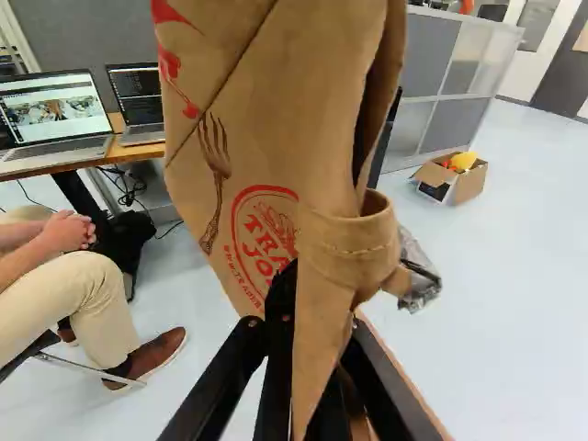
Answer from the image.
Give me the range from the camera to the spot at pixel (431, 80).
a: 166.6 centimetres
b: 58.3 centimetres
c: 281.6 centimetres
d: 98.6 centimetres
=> a: 166.6 centimetres
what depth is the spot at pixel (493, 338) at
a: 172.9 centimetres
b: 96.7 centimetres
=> b: 96.7 centimetres
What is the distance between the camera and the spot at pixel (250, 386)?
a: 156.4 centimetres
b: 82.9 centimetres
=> b: 82.9 centimetres
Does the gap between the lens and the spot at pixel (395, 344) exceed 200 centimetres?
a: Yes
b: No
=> b: No
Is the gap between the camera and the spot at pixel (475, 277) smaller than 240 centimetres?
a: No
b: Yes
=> b: Yes
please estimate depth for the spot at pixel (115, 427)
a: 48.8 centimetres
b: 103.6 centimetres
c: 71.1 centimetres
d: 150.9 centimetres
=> c: 71.1 centimetres
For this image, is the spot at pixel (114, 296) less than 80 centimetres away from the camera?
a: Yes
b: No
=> a: Yes
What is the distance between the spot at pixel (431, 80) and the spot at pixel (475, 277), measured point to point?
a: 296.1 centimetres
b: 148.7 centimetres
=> b: 148.7 centimetres
